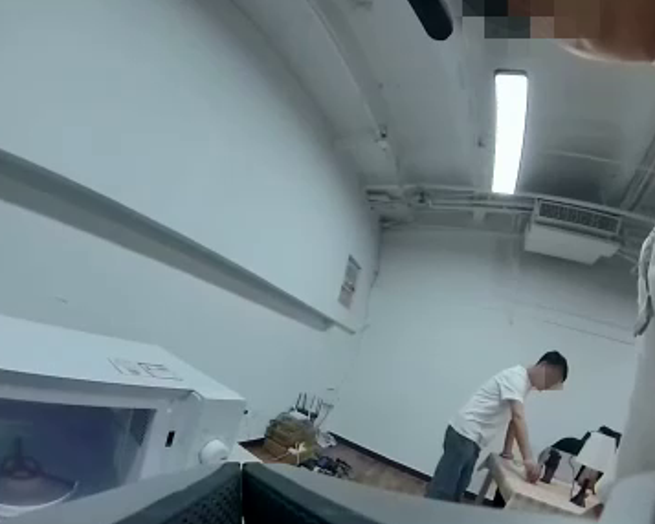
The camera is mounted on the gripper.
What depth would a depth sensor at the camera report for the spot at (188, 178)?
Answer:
Roughly 4.4 feet.
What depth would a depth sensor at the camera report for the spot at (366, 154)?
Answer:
Roughly 9.8 feet.
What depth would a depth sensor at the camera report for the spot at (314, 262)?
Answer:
Roughly 8.2 feet.
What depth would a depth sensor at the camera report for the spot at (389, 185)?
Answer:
Roughly 10.7 feet.
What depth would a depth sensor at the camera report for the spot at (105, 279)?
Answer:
Roughly 3.5 feet.
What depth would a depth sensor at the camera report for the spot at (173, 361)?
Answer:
Roughly 1.3 feet.
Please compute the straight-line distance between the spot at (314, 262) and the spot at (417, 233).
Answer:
Roughly 6.6 feet.
